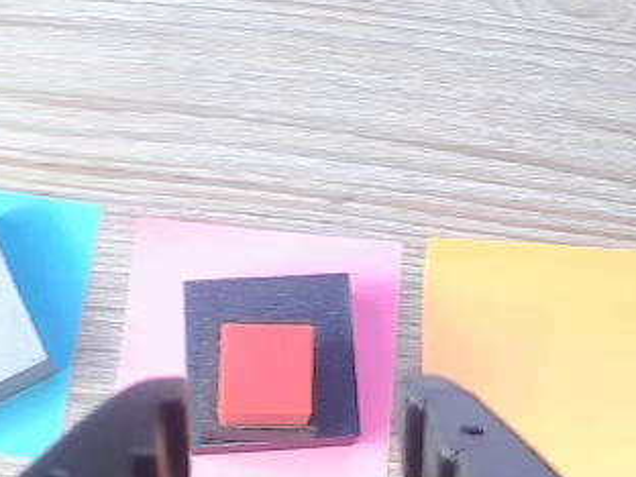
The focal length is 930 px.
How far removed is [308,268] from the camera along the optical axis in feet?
1.019

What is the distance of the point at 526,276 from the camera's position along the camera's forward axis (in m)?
0.314

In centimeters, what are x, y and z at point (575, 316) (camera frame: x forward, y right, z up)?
(30.9, 8.8, -2.8)

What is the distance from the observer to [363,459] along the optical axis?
0.288m

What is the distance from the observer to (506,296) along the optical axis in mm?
311

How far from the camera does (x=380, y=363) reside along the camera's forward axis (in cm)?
29.8

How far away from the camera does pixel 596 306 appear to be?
31.1 cm

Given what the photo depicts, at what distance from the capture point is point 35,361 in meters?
0.276

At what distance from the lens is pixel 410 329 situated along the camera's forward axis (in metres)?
0.304

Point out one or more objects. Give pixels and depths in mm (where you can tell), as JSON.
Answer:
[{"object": "black block", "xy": [268, 292]}, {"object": "blue square", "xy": [45, 243], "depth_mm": 310}, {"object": "pink square", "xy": [268, 469]}, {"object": "orange square", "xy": [553, 353]}, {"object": "red cube", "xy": [268, 374]}]

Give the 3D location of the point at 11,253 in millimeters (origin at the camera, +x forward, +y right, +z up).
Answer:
(306, -105, -7)
